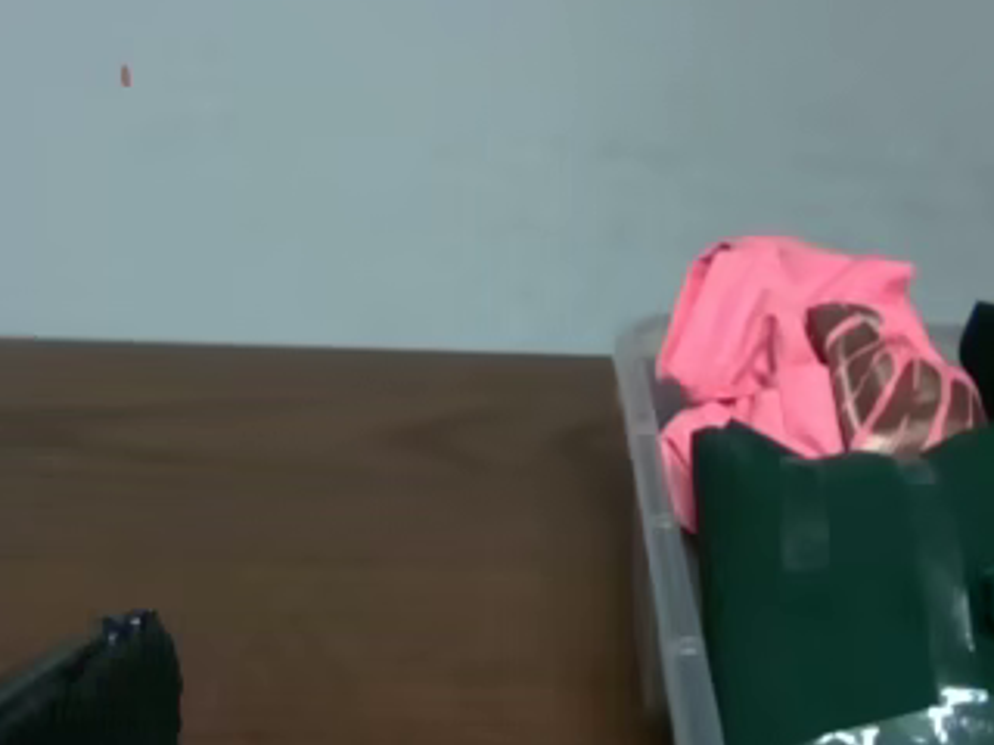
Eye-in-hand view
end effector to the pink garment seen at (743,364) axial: 25.1 cm
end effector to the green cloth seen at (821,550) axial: 14.8 cm
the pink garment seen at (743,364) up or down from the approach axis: down
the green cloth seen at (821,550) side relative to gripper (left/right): right
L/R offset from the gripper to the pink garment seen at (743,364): 4.0 cm right
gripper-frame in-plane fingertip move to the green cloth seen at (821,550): 5.2 cm right / 11.2 cm down
